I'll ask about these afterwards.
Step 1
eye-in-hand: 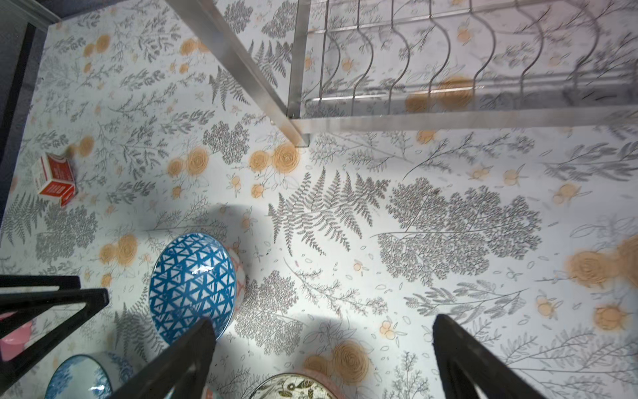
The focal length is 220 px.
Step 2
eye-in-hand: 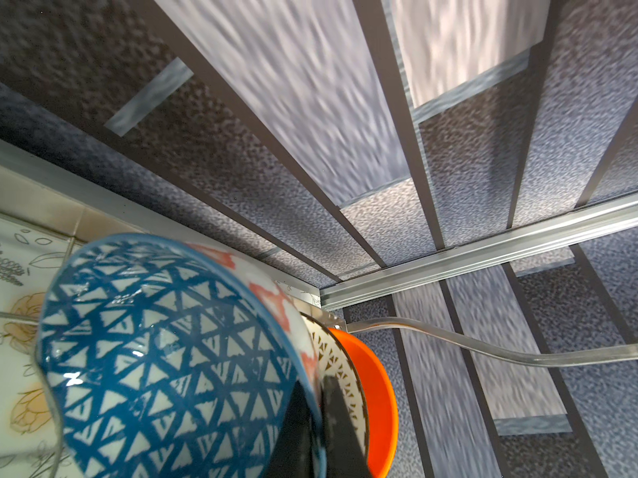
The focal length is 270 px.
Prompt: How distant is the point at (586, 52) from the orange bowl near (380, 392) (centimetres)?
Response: 26.2cm.

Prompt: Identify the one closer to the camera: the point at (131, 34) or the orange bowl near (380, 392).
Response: The point at (131, 34).

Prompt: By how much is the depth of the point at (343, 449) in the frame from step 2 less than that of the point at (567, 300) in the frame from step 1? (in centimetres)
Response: 14.0cm.

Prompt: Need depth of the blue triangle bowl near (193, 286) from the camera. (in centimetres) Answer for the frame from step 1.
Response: 28.3cm.

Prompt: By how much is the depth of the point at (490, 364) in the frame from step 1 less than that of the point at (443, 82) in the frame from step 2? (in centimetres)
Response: 12.1cm.

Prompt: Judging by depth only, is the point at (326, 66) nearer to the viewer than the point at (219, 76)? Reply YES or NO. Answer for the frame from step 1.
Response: YES.

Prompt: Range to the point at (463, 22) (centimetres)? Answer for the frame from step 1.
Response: 26.8cm.

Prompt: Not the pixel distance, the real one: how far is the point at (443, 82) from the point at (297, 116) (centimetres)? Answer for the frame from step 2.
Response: 10.4cm.

